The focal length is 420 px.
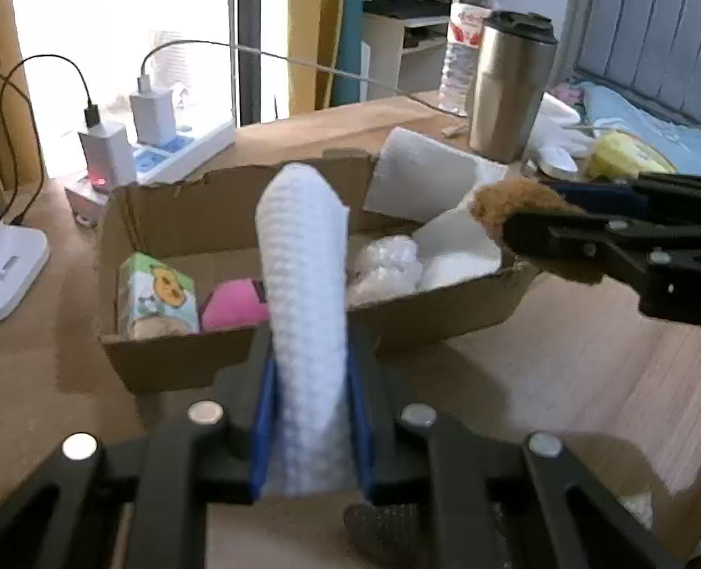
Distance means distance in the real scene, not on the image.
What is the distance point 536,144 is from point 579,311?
23.3 cm

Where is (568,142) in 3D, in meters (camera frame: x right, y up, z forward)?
(0.282, 0.169, 0.452)

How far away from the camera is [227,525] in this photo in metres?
0.17

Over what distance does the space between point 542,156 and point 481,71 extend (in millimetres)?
120

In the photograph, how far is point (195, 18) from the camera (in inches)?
50.07

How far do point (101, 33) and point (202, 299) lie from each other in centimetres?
166.9

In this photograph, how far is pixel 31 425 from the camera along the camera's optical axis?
18.0 cm

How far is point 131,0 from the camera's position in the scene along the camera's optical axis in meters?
1.15

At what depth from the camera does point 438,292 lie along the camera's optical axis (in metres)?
0.21

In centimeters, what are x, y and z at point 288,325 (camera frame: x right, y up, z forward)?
(-1.6, -1.1, 10.5)

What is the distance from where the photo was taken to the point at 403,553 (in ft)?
0.51

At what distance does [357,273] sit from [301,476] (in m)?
0.18

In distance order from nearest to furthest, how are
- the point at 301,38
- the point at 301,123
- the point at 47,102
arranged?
the point at 301,123
the point at 301,38
the point at 47,102

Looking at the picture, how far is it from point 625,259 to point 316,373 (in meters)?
0.10

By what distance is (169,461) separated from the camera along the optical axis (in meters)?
0.06

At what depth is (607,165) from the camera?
41.4 centimetres

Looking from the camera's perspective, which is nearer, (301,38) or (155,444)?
(155,444)

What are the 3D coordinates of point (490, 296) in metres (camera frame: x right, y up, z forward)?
(0.083, -0.008, 0.236)

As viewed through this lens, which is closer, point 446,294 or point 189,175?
point 446,294

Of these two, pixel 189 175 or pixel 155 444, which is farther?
pixel 189 175

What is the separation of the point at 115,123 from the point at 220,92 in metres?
1.25

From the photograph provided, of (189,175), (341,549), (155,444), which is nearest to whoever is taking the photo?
(155,444)

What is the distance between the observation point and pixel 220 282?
276 mm
